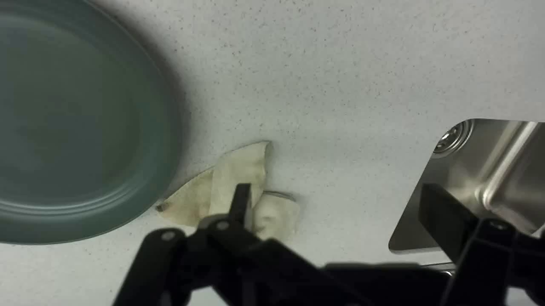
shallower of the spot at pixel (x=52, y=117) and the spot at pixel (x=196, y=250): the spot at pixel (x=196, y=250)
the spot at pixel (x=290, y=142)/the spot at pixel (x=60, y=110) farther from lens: the spot at pixel (x=290, y=142)
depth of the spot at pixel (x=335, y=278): 0.081 m
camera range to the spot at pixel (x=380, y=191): 0.451 m
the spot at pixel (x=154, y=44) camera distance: 0.275 m
